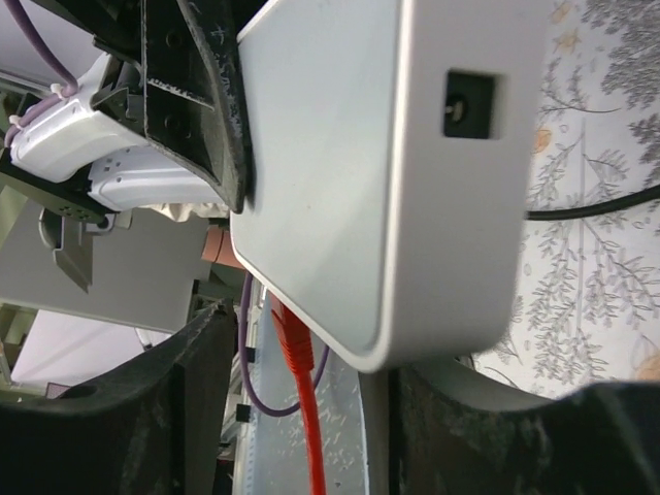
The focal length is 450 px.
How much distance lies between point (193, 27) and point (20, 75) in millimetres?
733

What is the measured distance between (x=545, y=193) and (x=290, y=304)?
0.802 feet

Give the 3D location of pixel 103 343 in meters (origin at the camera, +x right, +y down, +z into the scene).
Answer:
(-1.615, 0.688, 3.040)

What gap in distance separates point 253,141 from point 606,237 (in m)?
0.211

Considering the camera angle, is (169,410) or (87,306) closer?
(169,410)

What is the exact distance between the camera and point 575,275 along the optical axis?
258 mm

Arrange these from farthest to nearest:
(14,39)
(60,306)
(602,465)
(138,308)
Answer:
(138,308) → (60,306) → (14,39) → (602,465)

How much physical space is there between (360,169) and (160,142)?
0.126m

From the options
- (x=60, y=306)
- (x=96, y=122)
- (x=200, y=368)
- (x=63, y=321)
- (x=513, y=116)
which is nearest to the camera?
(x=513, y=116)

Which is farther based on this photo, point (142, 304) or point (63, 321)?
point (63, 321)

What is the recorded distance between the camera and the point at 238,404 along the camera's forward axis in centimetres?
77.3

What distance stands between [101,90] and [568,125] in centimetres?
31.3

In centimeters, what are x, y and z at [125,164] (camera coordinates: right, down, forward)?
(-21.4, -8.7, 45.0)

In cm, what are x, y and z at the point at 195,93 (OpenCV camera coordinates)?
(-4.7, -5.4, 15.2)

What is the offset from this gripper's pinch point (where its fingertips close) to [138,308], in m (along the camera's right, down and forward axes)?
(-0.946, 0.287, 2.005)

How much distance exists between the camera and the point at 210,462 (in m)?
0.108

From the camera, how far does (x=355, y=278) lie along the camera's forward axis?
0.071 m

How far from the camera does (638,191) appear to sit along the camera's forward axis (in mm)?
237

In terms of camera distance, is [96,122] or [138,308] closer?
[96,122]

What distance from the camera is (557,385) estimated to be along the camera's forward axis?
24.9cm

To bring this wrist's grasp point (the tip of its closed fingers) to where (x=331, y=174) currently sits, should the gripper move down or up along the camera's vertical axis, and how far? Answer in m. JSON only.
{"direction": "up", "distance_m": 0.032}

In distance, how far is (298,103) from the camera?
0.088 m

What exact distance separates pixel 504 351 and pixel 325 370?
26.8 centimetres

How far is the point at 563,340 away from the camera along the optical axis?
253 millimetres

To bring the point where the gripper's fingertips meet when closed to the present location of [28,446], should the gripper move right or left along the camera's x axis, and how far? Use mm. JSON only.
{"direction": "left", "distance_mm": 17}

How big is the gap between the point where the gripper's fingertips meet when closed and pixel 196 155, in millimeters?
65

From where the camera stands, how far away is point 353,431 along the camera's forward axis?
43.0cm
